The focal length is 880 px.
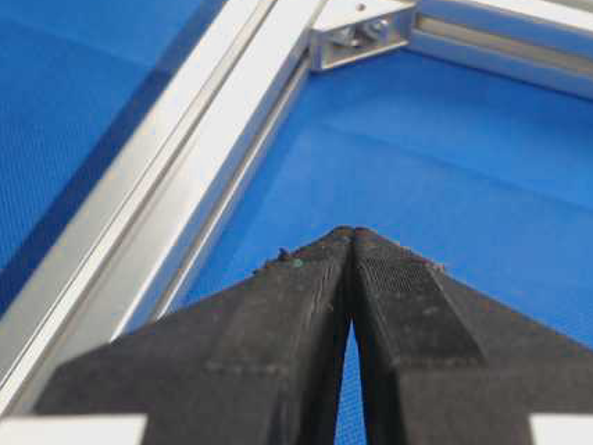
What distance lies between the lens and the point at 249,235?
266 millimetres

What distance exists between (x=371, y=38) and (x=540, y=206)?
89 mm

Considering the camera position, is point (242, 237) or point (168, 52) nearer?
point (242, 237)

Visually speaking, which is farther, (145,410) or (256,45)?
(256,45)

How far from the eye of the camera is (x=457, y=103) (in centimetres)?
30.6

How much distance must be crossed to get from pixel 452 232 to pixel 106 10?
0.157 metres

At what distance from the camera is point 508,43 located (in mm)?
312

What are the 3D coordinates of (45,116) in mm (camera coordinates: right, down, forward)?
(-83, -35, 296)

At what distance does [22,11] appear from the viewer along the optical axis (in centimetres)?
33.0

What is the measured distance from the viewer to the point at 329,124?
298mm

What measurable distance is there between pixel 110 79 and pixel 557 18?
15.5cm

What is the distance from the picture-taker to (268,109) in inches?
11.20

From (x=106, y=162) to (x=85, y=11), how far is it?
7.8 centimetres

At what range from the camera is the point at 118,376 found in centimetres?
7.6

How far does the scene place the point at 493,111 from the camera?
0.999 ft

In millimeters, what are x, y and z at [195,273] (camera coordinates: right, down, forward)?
(-29, 14, 251)
